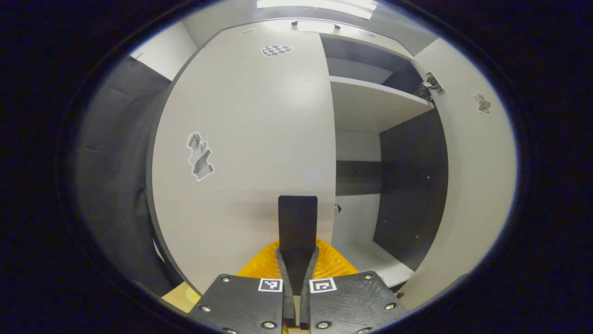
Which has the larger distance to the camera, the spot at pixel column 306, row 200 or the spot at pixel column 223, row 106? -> I think the spot at pixel column 223, row 106.
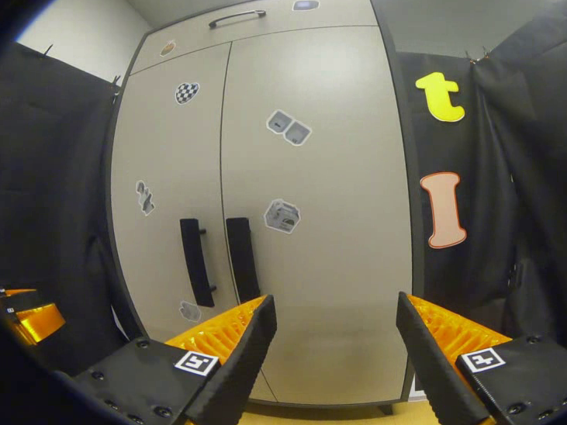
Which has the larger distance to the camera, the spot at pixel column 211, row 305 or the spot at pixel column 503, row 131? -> I think the spot at pixel column 503, row 131.
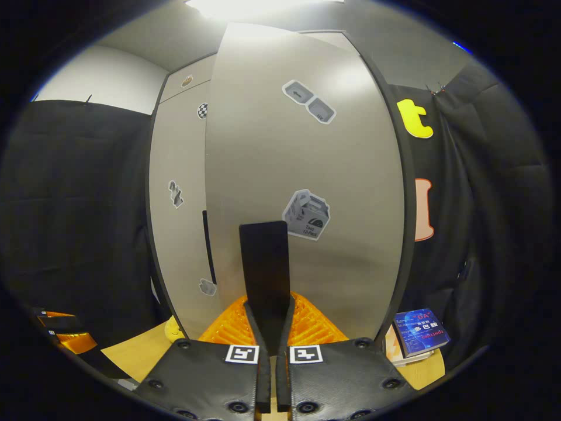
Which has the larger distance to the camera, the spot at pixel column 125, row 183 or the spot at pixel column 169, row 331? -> I think the spot at pixel column 125, row 183.
